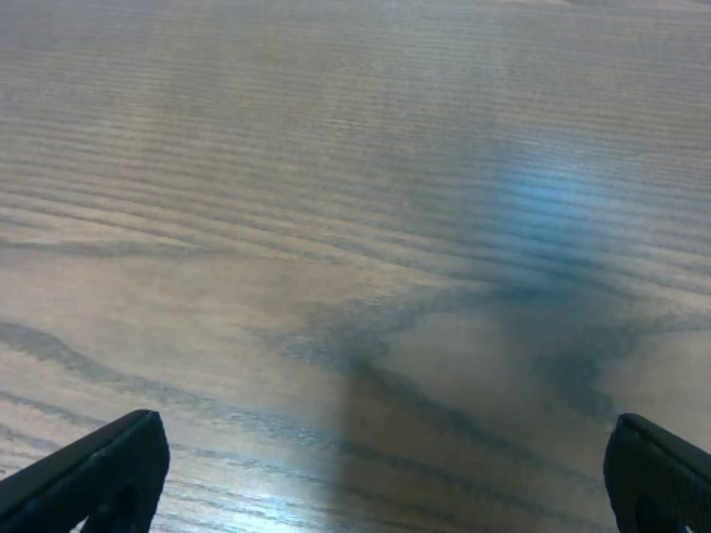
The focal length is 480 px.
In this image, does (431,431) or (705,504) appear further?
(431,431)

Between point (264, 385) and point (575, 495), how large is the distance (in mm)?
127

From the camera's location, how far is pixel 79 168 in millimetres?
260

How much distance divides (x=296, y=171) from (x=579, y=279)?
0.468 ft

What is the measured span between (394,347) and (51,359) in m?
0.151

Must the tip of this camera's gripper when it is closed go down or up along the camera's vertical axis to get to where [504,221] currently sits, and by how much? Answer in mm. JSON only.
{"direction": "up", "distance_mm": 55}

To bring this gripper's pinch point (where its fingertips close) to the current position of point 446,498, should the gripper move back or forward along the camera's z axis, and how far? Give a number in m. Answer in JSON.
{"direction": "forward", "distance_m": 0.081}

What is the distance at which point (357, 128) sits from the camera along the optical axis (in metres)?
0.250

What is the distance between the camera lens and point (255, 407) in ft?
0.650

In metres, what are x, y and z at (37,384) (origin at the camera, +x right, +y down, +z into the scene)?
(-0.137, 0.051, 0.213)

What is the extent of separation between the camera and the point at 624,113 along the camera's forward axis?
0.235 meters

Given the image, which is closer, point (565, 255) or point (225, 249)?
point (565, 255)

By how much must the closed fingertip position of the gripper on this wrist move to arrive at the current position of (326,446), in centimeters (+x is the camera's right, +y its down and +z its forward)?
(-1.5, 3.6, 9.3)

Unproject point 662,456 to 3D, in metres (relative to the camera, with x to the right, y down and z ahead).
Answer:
(0.049, 0.031, 0.074)

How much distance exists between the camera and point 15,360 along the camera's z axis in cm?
21.9

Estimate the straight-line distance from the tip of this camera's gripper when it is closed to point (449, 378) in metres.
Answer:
0.104

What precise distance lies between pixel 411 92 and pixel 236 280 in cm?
13.4

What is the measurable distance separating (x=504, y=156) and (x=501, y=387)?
11.2 cm

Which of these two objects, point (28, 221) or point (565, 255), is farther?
point (28, 221)

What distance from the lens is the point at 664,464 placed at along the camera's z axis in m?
0.073

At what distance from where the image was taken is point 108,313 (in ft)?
0.732

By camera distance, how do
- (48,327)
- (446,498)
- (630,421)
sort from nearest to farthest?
(630,421)
(446,498)
(48,327)

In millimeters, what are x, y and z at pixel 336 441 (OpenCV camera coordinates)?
(-7, 69, 189)

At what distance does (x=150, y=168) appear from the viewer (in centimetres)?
25.4

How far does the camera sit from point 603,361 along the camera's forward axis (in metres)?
0.188

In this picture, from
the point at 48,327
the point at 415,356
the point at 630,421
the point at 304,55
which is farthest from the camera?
the point at 304,55

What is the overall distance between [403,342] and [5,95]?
273 millimetres
